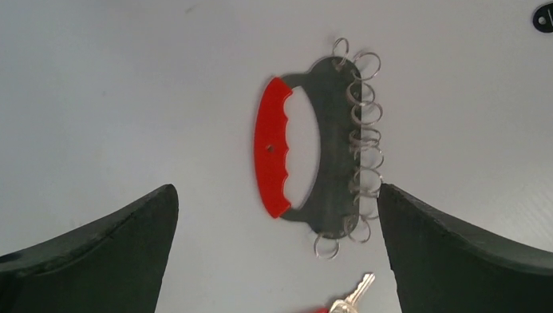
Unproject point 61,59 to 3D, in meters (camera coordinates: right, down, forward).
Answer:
(-0.193, -0.087, 0.307)

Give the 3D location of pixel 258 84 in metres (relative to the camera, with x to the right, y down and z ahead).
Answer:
(-0.015, -0.061, 0.290)

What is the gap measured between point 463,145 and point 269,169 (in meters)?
0.160

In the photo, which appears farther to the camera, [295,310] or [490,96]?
[295,310]

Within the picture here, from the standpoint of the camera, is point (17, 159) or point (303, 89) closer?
point (303, 89)

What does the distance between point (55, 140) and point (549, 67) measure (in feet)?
1.392

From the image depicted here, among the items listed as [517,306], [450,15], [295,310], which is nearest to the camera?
[517,306]

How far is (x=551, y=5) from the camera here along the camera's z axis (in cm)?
25.7

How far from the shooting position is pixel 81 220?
31.7 centimetres

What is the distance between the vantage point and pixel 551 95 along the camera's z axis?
0.265m

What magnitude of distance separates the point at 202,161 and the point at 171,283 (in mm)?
115

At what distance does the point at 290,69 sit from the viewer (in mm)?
286

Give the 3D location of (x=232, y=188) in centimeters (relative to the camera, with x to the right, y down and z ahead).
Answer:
(-3.8, 2.8, 29.9)

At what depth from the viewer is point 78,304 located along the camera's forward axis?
7.8cm

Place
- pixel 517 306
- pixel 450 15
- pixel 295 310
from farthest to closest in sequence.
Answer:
pixel 295 310
pixel 450 15
pixel 517 306

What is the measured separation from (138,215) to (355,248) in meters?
0.222

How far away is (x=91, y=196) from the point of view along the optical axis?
12.37 inches

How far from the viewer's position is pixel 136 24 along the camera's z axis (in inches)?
11.71

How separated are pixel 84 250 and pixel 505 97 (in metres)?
0.304

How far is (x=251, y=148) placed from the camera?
295 mm

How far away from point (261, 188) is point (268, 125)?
0.178 ft

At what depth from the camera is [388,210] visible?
13.6cm

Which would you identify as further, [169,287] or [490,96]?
[169,287]
